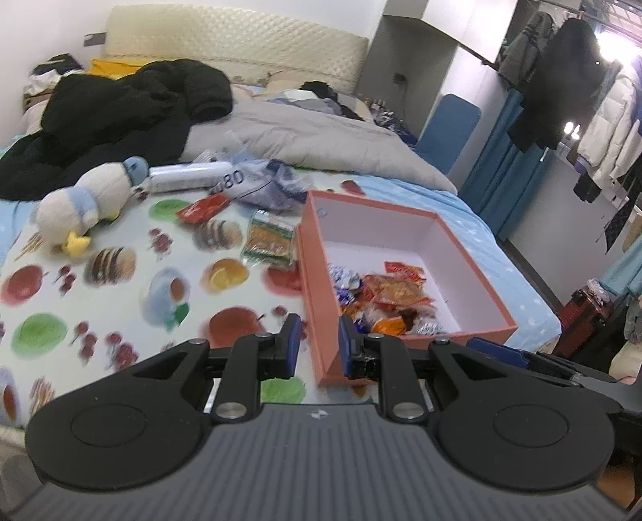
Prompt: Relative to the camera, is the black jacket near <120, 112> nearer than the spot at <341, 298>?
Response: No.

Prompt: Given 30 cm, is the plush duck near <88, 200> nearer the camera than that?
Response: No.

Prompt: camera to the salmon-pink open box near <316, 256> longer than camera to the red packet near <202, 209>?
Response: No.

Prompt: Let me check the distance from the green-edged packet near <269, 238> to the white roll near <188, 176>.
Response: 255 mm.

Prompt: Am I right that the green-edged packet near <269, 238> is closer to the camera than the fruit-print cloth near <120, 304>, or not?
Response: No.

